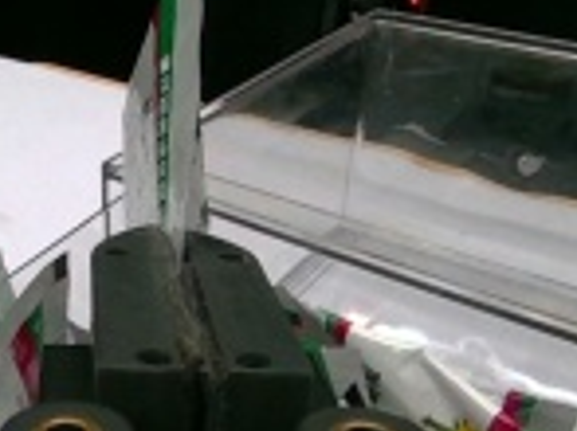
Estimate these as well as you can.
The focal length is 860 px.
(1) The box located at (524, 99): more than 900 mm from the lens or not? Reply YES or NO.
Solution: NO
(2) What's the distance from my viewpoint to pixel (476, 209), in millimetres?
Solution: Depth: 412 mm.
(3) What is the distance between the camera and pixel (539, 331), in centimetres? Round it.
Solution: Pixel (539, 331) sits about 21 cm away.
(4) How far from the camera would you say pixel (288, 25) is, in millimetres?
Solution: Approximately 1569 mm.
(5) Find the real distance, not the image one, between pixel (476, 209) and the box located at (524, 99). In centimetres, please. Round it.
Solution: Around 6 cm, point to point.
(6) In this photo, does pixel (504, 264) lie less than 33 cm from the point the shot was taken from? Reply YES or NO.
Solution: NO
